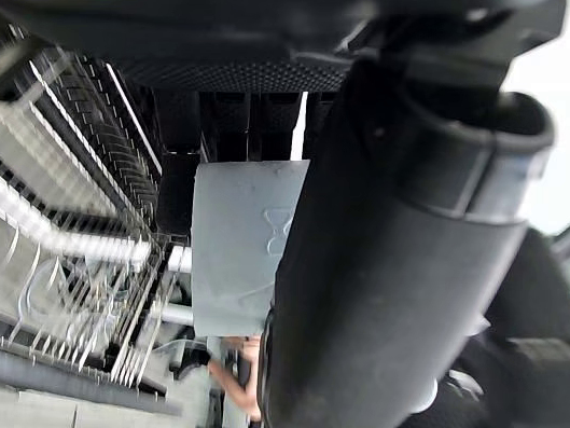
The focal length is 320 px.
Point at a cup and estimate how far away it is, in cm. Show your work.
Location: (239, 245)
Edges: (240, 334), (252, 162)
Size in the image = sqrt((252 - 240)^2 + (334 - 162)^2) = 172 px
True size: about 5.7 cm
Depth = focal length * true size / size in the image = 320 * 5.7 / 172 = 10.6 cm
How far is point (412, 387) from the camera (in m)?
0.060
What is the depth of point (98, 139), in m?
0.524
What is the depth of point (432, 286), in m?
0.048
